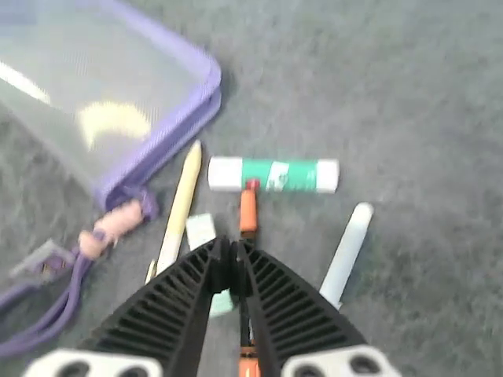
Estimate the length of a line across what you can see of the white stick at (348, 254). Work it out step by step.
Physical size ~ 1.2 cm
Opposite edges: (336, 250), (356, 257)
Size in the image = sqrt((356 - 336)**2 + (257 - 250)**2) = 21 px
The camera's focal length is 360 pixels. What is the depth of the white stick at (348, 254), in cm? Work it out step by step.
Depth = focal length * physical size / size in the image = 360 * 1.2 / 21 = 20.6 cm
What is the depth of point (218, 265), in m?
0.12
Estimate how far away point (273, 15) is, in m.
0.29
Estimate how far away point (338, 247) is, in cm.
21.6
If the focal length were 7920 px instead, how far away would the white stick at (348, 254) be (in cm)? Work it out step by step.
Depth = focal length * physical size / size in the image = 7920 * 1.2 / 21 = 452.6 cm
